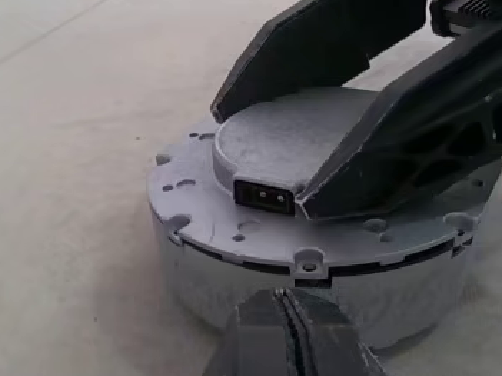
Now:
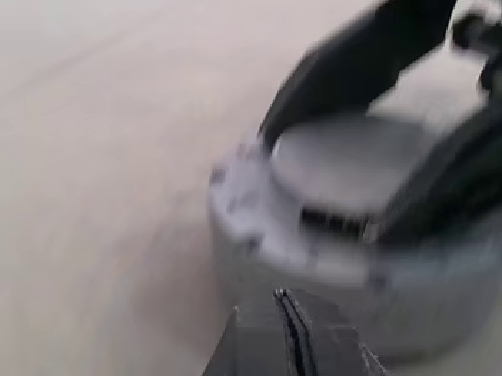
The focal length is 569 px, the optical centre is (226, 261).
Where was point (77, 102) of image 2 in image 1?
[49, 81]
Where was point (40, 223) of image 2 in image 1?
[14, 211]
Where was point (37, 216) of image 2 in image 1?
[11, 203]
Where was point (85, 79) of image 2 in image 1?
[56, 56]
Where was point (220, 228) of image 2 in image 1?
moved
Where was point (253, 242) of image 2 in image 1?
moved
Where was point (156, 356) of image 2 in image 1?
[139, 343]
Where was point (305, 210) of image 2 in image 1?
moved
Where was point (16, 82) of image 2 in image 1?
out of view
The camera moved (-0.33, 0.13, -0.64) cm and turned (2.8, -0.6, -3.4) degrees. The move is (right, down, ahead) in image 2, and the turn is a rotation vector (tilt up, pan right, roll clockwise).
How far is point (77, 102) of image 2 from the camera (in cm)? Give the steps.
In image 1: (49, 81)
Lens distortion: small
Corrected for the turn = (49, 81) rotated by (-2.8, 0.6, 3.4) degrees = (68, 102)
Shift in x = 68 - 77 = -9 px, too small to triangulate
Depth ~ 28.5 cm
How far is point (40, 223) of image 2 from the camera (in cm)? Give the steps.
In image 1: (14, 211)
Lens distortion: small
Corrected for the turn = (14, 211) rotated by (-2.8, 0.6, 3.4) degrees = (24, 227)
Shift in x = 24 - 40 = -16 px
Pixels from centre = 24 - 226 = -202 px
Depth = (focal length * move right - pixels from centre * move ahead) / shift = (569 * (-0.33) - (-202) * (-0.64)) / (-16) = (-187.77 - 129.28) / (-16) = -317.05 / (-16) = 19.8 cm
